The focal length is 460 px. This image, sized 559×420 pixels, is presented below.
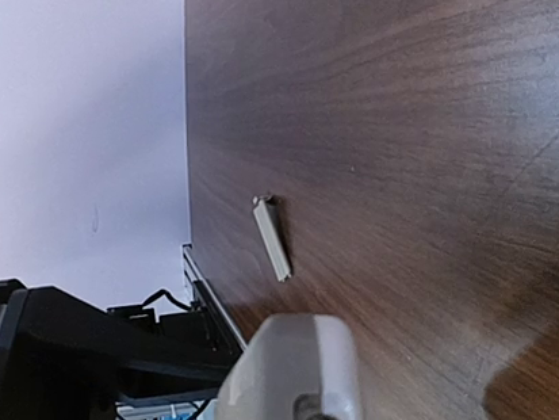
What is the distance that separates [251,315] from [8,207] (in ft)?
1.432

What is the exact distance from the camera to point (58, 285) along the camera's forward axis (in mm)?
662

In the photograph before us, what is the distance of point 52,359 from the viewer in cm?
13.6

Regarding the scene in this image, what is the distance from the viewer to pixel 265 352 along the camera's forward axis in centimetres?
6.1

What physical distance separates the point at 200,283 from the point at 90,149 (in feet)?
0.829

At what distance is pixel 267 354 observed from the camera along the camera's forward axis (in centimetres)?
6.0

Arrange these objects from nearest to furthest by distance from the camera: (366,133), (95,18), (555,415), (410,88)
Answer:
(555,415) → (410,88) → (366,133) → (95,18)

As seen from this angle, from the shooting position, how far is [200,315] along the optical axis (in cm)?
53.4

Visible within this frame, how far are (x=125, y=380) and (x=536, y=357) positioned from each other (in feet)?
0.451

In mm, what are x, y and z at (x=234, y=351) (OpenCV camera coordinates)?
(-44, 142, 445)

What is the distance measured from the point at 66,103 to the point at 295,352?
2.118 feet

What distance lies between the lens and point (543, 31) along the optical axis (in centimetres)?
10.8

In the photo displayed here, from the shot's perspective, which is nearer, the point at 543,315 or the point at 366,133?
the point at 543,315

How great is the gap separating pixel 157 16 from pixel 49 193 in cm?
30.5

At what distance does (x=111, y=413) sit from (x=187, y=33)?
20.49 inches

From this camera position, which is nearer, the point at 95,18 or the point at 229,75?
the point at 229,75

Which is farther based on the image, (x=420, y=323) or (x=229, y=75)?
(x=229, y=75)

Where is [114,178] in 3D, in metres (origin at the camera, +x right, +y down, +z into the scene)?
(-0.243, -0.047, 0.647)

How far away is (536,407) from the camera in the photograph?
0.120m

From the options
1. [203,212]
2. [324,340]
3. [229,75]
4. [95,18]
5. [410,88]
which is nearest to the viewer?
[324,340]

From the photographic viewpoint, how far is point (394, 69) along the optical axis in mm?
178

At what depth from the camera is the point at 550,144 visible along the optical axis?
113mm

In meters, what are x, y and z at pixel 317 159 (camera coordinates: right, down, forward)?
(0.021, -0.028, 0.254)
